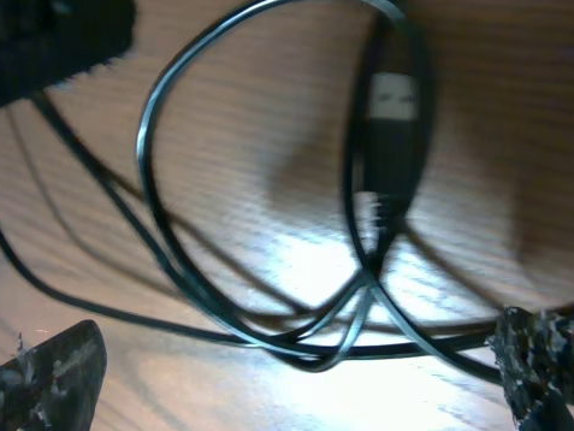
pixel <122, 407> camera depth: 206 mm
the plug near <391, 101> z-depth: 114 mm
camera depth of pixel <60, 279>: 198 mm
camera depth of pixel <216, 208>: 149 mm
pixel <153, 173> depth estimate: 156 mm
measured depth of pixel <243, 284>: 153 mm
